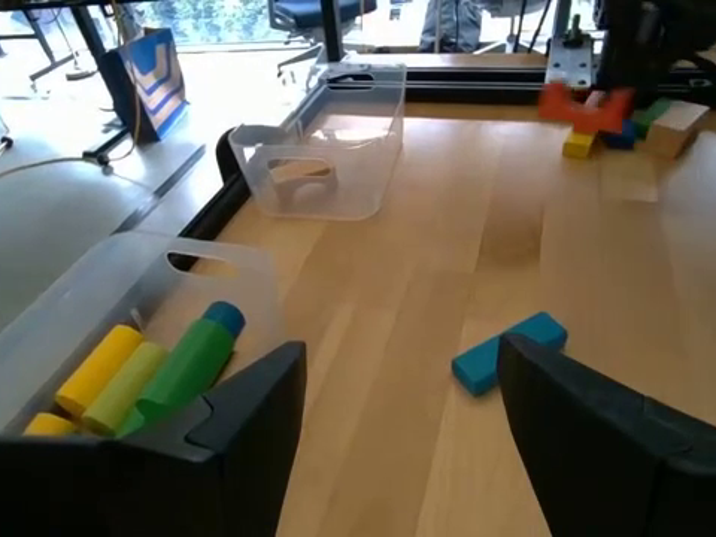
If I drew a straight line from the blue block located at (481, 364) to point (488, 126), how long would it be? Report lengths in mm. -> Around 351 millimetres.
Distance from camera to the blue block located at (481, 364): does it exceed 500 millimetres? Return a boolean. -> false
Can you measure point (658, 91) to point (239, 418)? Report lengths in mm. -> That's roughly 638 millimetres.
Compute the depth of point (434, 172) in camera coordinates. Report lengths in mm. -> Around 503 millimetres.
